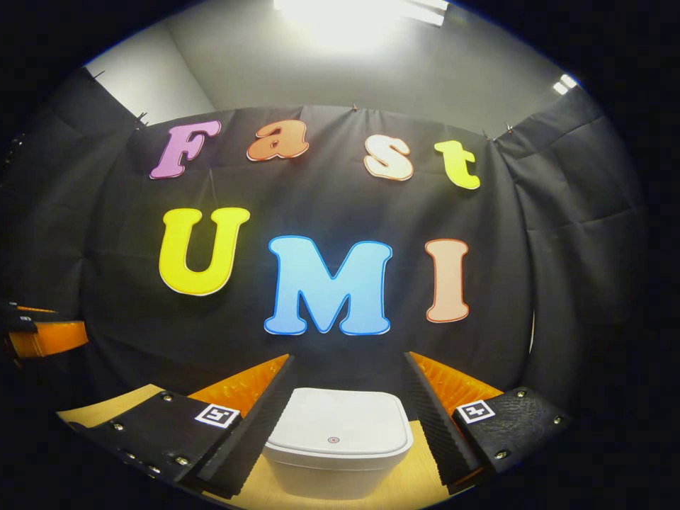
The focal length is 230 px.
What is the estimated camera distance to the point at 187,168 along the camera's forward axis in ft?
1.958

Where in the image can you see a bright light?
[354,13]

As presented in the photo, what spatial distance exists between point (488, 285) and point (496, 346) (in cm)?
25.0

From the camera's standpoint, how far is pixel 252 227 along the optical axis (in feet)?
1.916

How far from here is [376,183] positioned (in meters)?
0.662

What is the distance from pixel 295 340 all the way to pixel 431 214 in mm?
576

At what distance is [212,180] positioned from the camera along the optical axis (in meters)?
0.598

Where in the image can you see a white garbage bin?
[336,453]

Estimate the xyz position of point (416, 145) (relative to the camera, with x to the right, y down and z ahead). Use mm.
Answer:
(283, -470, 726)

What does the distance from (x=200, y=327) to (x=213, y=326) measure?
43mm

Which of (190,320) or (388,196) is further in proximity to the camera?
(388,196)

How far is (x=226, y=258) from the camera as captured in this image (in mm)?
552

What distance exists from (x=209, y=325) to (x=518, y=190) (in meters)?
1.264

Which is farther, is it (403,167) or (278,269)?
(403,167)

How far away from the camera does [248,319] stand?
53.2cm

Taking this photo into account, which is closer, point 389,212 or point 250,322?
point 250,322

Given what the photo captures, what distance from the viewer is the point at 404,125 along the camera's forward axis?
0.745 meters

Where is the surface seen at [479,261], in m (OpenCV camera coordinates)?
(0.474, 0.023, 0.665)

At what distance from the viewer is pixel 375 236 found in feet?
2.044
